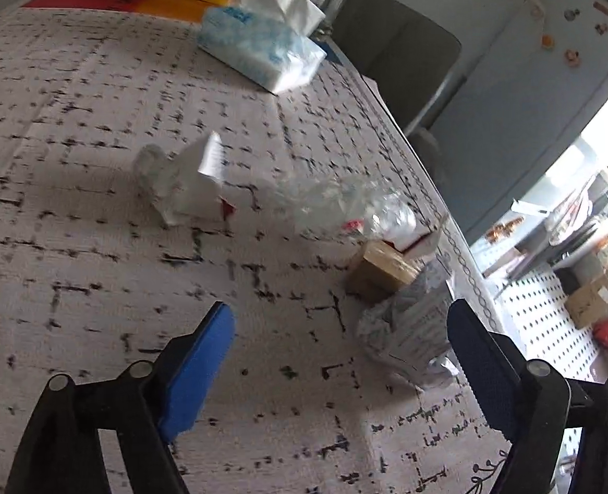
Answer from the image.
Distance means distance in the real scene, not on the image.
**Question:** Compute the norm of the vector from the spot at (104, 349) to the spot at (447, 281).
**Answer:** about 7.0 in

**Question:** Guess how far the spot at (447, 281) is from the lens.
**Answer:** about 6.2 in

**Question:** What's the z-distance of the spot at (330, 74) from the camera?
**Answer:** about 17.6 in

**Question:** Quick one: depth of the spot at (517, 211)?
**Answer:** about 39.0 in

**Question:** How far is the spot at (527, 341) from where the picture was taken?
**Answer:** about 57.5 in

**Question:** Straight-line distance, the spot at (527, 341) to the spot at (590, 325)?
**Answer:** about 54.4 in

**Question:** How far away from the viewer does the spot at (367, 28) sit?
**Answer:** about 30.2 in

